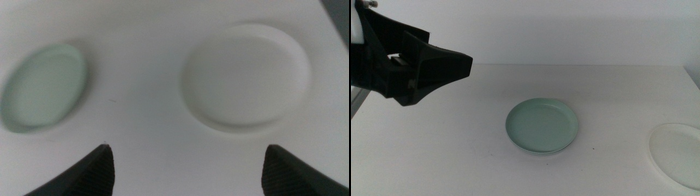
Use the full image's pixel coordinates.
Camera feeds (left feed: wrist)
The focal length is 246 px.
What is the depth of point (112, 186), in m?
0.117
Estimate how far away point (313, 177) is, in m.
0.085
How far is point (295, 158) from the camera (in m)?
0.101
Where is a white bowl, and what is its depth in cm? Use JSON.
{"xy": [248, 76], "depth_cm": 37.4}
